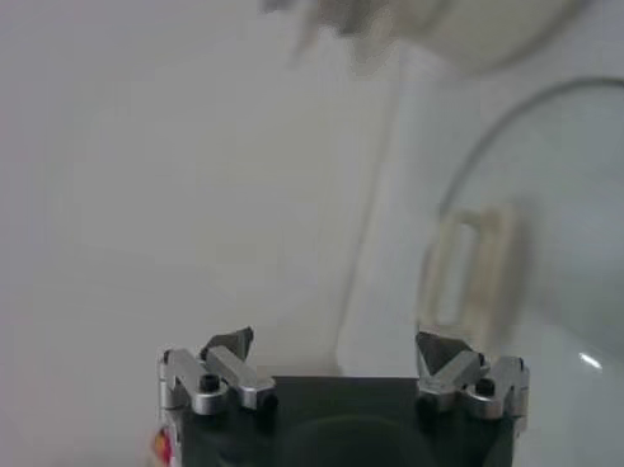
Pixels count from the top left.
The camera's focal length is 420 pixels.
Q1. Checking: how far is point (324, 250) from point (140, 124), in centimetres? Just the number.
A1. 33.4

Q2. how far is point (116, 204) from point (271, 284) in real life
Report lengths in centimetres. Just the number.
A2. 26.3

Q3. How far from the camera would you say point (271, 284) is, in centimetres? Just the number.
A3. 67.3

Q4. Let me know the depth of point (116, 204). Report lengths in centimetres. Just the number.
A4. 62.5

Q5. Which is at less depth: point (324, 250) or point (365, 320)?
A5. point (365, 320)

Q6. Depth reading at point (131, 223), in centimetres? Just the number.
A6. 63.2

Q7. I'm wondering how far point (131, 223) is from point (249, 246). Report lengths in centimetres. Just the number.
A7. 17.9

